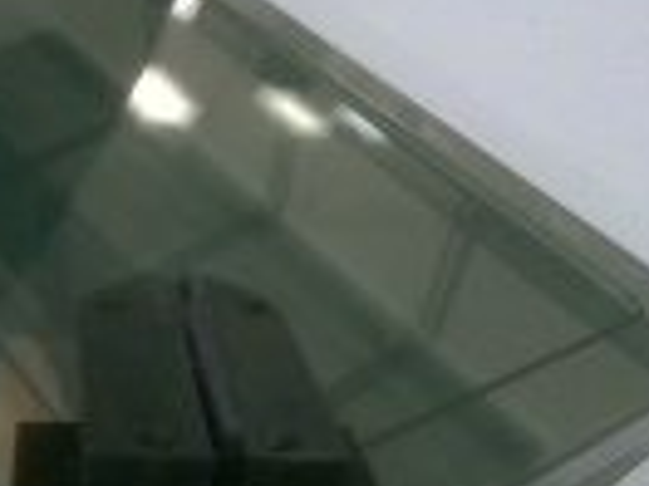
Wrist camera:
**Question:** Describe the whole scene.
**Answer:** A dark two-part gripper reaches in from the bottom over a glossy, grey-green surface that looks like glass. The surface shows bright patches of reflected light and a grid of darker lines, and a plain pale area lies beyond its edge at the top right.

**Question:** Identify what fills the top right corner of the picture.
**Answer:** It is a plain, pale white or light lavender surface.

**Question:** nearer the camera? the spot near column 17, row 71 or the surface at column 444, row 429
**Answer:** The surface at column 444, row 429.

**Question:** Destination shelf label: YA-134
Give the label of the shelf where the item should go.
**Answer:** YA-134

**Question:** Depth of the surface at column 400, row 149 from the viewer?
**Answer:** Roughly 23.5 cm.

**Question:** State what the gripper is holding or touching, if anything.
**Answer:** The gripper's dark jaws don't appear to be holding anything.

